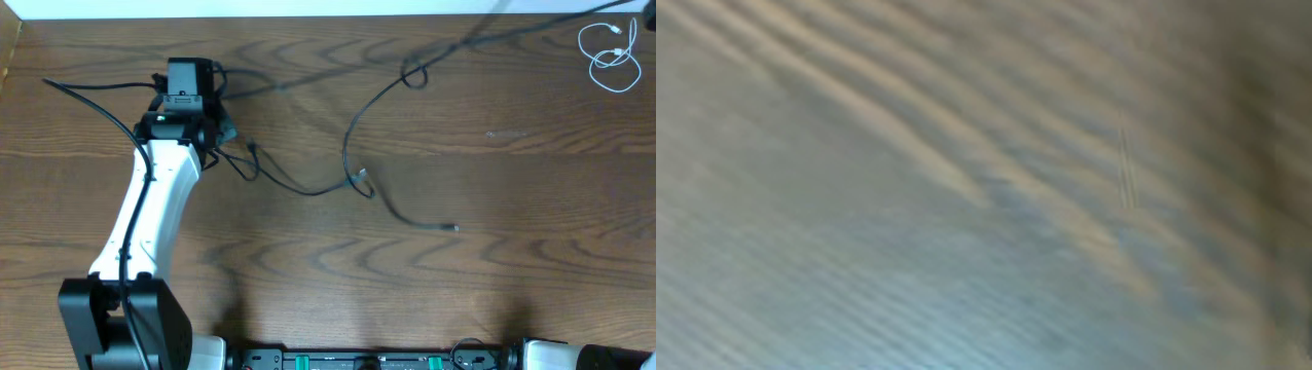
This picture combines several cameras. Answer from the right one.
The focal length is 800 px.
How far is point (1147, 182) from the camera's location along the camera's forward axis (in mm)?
244

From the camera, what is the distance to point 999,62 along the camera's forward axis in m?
0.26

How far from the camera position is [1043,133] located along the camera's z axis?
0.25 meters

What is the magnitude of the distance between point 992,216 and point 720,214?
8.5 centimetres

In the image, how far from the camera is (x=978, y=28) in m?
0.26

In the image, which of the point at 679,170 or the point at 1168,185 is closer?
the point at 1168,185

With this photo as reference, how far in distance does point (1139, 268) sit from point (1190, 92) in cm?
5.8

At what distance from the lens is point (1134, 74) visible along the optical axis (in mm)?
248

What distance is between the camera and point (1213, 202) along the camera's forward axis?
24.0cm

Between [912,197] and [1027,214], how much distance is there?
0.04m

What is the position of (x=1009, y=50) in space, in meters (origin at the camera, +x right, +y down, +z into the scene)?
(0.009, -0.043, 0.255)

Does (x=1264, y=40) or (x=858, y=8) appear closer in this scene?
(x=1264, y=40)

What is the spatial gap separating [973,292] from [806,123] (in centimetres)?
7.5

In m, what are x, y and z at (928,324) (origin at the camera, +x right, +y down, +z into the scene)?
(-0.016, 0.043, 0.252)

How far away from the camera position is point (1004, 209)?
0.25 metres

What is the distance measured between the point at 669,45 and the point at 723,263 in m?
0.07

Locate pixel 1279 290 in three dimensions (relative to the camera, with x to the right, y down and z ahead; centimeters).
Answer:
(9.1, 3.3, 23.4)

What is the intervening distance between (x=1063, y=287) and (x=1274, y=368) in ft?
0.23

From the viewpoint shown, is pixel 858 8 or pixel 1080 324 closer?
pixel 1080 324

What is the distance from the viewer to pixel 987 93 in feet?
0.84

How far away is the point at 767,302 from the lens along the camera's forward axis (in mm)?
261
